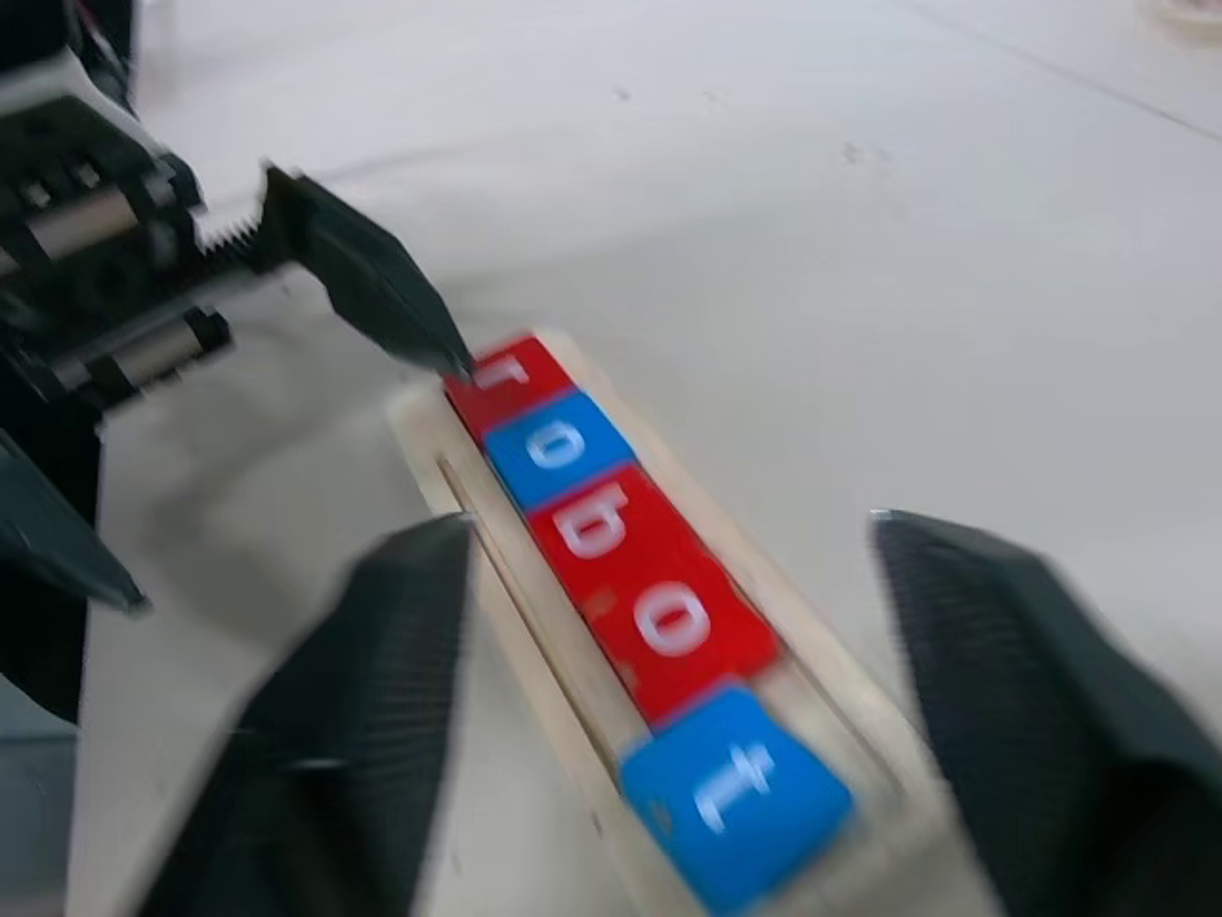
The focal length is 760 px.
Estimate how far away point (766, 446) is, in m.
0.20
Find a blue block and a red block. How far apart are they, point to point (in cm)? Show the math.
Blue block: pixel (728, 791), depth ≈ 12.6 cm
Red block: pixel (520, 377), depth ≈ 21.0 cm
Offset in the image plane ≈ 9.0 cm
Depth offset = 21.0 − 12.6 = 8.4 cm
Straight-line distance = √(offset in the image plane² + depth offset²) = √(9.0² + 8.4²) = 12.3 cm
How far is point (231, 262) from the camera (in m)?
0.21
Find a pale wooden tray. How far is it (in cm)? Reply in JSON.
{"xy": [816, 692], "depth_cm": 14.6}
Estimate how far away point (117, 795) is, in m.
0.16
